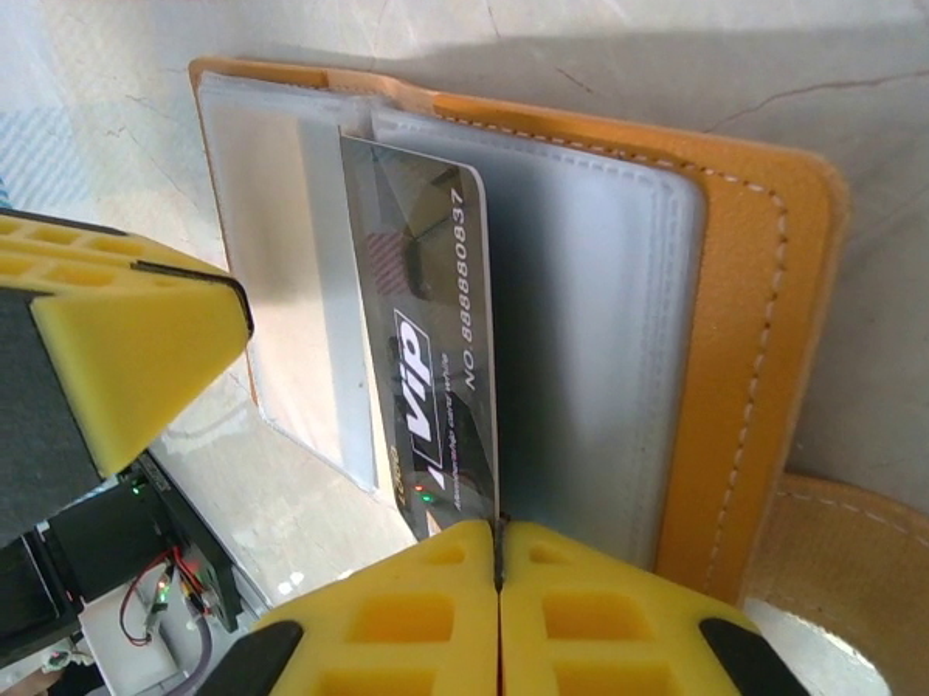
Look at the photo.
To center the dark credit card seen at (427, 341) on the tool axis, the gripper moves 1.0 cm to the left and 3.2 cm up.
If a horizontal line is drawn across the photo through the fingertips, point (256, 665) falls below it.
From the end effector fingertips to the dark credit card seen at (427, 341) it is 3.5 cm.
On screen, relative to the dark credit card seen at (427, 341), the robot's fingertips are lower.
